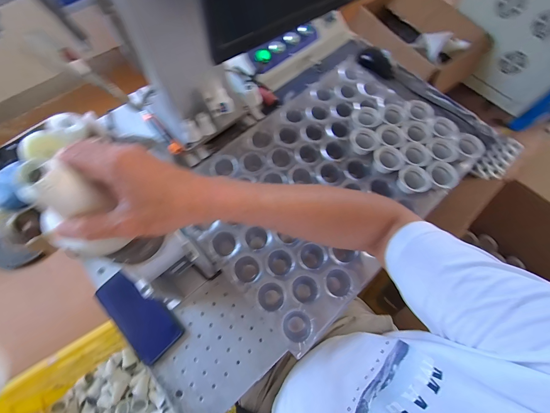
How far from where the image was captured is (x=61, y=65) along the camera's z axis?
0.33 metres

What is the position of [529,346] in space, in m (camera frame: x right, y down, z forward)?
(0.196, 0.108, 0.203)

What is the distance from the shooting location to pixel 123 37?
0.40 m

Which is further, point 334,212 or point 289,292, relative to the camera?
point 289,292

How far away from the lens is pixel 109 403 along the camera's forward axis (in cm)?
95.8

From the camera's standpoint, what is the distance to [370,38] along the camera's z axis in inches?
57.06

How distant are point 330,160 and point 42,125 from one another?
56.1cm

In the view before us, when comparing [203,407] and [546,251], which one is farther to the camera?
[546,251]

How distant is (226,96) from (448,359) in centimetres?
53.1

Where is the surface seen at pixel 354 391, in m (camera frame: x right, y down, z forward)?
(0.097, 0.225, 0.319)

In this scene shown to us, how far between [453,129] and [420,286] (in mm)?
427

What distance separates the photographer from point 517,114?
1653mm

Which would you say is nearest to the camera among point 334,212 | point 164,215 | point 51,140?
point 164,215

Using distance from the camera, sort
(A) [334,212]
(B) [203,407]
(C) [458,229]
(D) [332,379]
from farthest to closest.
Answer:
(C) [458,229], (B) [203,407], (D) [332,379], (A) [334,212]

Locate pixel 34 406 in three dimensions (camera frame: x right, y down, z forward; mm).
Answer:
(-864, 715, 938)

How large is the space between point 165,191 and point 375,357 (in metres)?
0.32

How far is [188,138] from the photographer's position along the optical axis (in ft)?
1.74

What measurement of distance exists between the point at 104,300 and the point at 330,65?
2.380 feet

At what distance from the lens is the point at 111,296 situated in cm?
45.6

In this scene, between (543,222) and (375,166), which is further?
(543,222)

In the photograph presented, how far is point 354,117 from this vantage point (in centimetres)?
55.0

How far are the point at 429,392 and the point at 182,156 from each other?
0.52 meters

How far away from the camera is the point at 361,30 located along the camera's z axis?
4.862 feet
